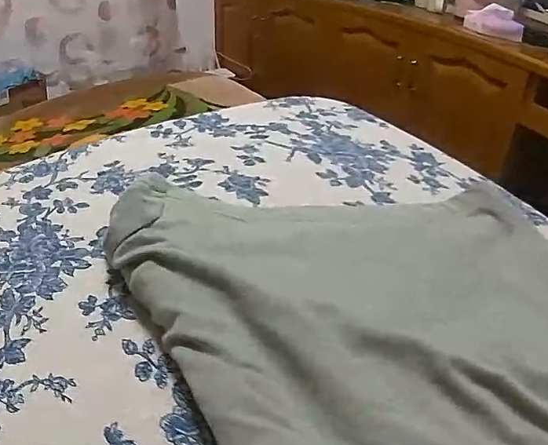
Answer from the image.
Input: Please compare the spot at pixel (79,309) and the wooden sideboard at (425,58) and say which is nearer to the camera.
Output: the spot at pixel (79,309)
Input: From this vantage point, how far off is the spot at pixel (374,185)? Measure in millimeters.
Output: approximately 314 millimeters
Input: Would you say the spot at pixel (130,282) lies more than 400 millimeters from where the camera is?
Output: no
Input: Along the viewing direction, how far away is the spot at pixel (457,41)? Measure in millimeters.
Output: approximately 1244 millimeters
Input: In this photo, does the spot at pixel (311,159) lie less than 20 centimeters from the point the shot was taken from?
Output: no
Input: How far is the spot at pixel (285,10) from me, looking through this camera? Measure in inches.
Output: approximately 70 inches
